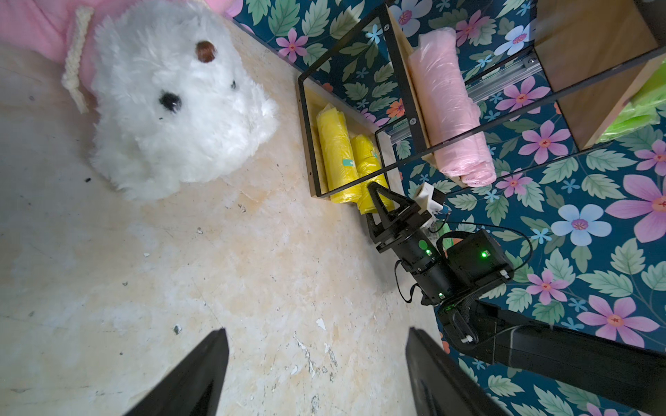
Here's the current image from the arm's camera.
Side of the yellow roll at (368,163) with respect to the end effector: left or right? -> Right.
Suppose you drive the end effector forward by 49 cm. Would you still come up short of the yellow roll at (368,163)? (yes/no) -> No.
In order to align with the outermost pink roll at (452,114), should the arm translate left or right? -> Right.
How far must you still advance to be level with the outermost pink roll at (452,114)? -> About 21.9 cm.
